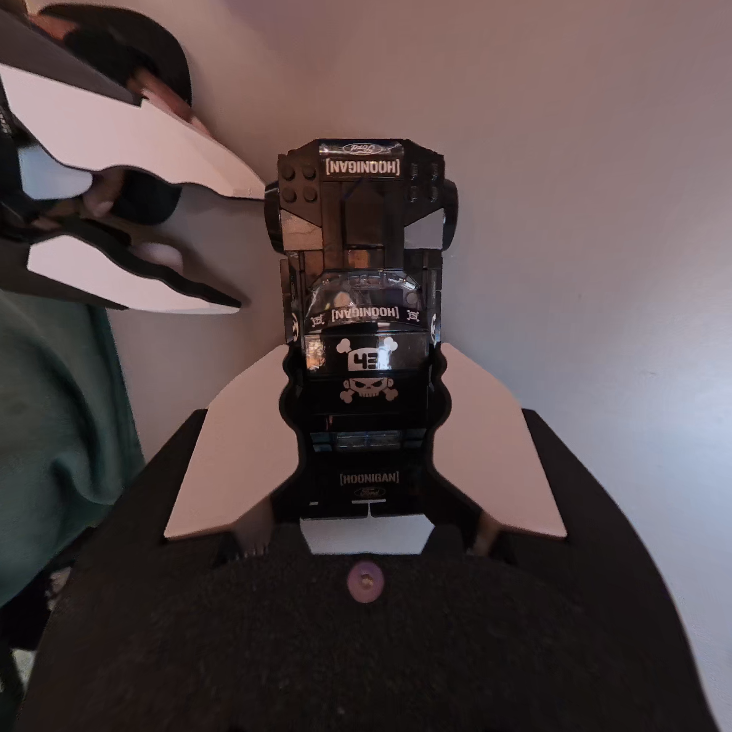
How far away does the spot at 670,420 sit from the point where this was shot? 12.5 cm.
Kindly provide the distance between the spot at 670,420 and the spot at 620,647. 11.9 cm.
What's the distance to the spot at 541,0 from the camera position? 11.9 cm.
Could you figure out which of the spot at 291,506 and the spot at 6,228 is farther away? The spot at 6,228.
